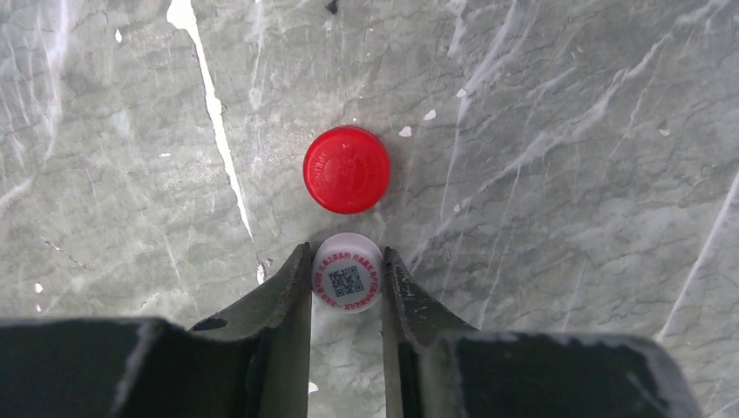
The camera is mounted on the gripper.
Question: Depth check: is the point at (686, 111) in front of the point at (680, 394) from the camera's point of view? Yes or no?
Answer: No

Question: the depth at the point at (479, 60)?
Answer: Approx. 13.3 centimeters

Question: The point at (224, 116) and the point at (423, 253): distance?
Answer: Approx. 9.4 centimeters

Question: Is the separation between the point at (423, 253) and the camera under 30 centimeters? Yes or no?
Answer: Yes

Question: I need to know: is the point at (297, 24) over 30 centimeters from the camera? Yes or no?
Answer: No

Question: I'd like the distance from the camera to the point at (402, 159).
Answer: Approx. 14.3 centimeters

